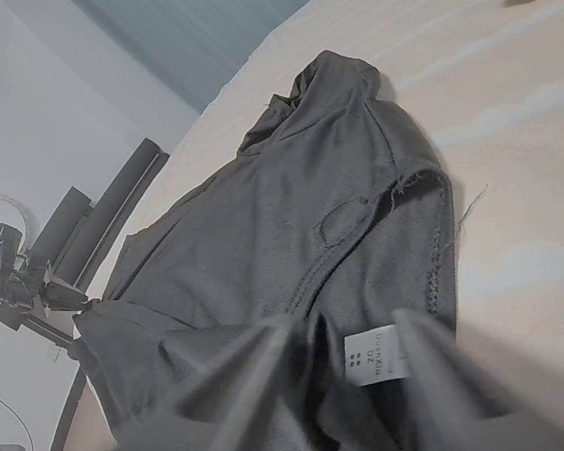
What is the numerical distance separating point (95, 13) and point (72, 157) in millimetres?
1130

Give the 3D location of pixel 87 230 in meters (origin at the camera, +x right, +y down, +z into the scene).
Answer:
(-1.266, 0.076, 1.825)

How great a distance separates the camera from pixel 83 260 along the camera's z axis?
177.4 cm

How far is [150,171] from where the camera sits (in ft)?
6.974

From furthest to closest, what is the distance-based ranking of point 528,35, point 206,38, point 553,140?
point 206,38 > point 528,35 > point 553,140

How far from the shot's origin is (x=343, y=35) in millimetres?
366

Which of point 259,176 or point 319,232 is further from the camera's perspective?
point 259,176

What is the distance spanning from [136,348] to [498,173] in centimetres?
27.8

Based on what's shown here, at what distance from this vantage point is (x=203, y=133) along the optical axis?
0.717 m

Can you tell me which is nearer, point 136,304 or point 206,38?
point 136,304

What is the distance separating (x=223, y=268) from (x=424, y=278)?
0.156 metres

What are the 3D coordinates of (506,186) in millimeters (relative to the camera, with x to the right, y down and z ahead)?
(88, -12, 96)

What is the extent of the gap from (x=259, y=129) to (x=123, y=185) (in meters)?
2.013

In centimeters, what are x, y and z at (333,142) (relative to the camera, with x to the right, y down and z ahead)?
(3.7, -6.0, 20.9)

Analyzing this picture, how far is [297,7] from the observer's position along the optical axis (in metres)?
1.382

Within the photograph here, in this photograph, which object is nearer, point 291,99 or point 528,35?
point 528,35

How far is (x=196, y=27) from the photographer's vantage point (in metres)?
1.716

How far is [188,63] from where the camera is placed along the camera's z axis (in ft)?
6.623

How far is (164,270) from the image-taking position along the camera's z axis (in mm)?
322

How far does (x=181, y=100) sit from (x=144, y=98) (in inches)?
12.85

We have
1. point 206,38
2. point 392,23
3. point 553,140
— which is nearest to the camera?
point 553,140

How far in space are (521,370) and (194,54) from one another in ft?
7.740

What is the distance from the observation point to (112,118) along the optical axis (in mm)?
2034
